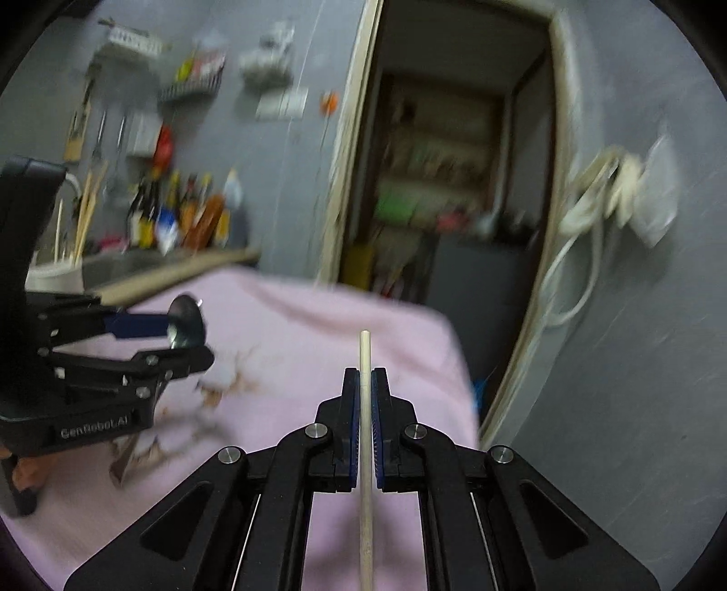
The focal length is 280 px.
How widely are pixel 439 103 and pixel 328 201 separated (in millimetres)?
1684

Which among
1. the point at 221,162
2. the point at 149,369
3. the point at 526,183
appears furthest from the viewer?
the point at 526,183

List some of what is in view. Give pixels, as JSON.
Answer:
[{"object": "pale chopstick", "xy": [364, 363]}]

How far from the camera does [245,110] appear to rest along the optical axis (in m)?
0.736

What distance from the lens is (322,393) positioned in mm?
264

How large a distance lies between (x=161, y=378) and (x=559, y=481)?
36.93 inches

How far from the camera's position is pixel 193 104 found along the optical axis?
29.40 inches

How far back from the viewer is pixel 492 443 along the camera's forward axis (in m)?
0.945

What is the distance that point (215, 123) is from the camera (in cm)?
76.4

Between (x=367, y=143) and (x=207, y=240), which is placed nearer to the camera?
(x=207, y=240)

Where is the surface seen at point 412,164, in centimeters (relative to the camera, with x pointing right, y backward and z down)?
(38.8, -189.7, -104.4)

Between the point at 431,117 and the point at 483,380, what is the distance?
1.875m

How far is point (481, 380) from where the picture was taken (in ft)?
4.040

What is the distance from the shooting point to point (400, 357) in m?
0.335

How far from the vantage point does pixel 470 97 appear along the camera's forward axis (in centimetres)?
160.5

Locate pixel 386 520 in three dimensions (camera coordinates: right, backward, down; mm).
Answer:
(16, -136, 136)

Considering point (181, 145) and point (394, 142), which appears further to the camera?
point (394, 142)

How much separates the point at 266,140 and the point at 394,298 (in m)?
1.318
